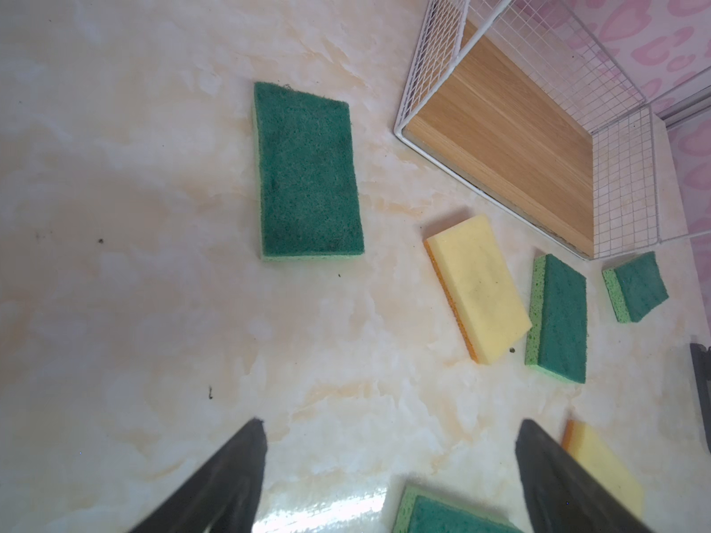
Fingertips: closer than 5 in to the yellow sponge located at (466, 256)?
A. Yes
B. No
B
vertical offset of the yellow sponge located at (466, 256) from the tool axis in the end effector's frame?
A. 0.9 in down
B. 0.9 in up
A
